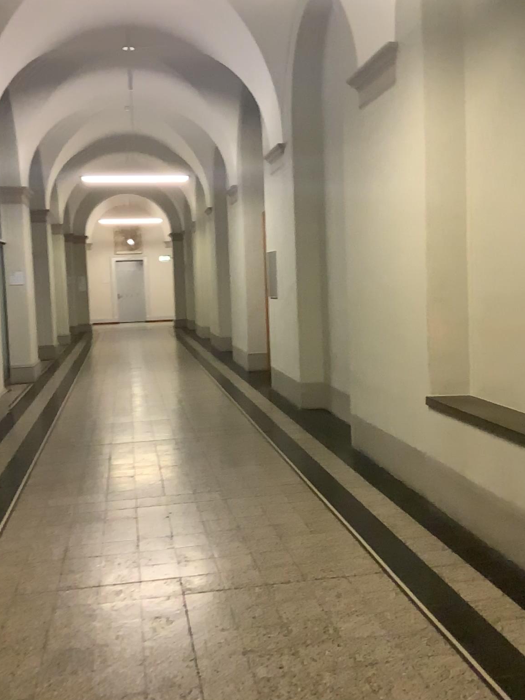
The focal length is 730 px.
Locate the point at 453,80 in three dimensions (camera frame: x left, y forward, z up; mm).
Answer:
(-1192, 4492, 1685)

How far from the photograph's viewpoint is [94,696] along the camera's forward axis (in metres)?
2.67

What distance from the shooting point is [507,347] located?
165 inches

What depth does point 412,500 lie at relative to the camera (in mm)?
4758

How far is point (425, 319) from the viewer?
4.79 meters

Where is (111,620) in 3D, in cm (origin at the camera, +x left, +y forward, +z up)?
(66, 323, -118)

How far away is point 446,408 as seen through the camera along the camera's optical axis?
4.41 m

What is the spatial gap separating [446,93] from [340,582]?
2994 mm

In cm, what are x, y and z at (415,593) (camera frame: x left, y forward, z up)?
(-71, 342, -112)

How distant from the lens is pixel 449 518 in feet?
14.3

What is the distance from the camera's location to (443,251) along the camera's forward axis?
4.70 meters

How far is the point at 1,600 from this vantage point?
136 inches

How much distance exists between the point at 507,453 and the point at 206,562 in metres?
1.66

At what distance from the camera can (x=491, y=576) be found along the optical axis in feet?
11.7
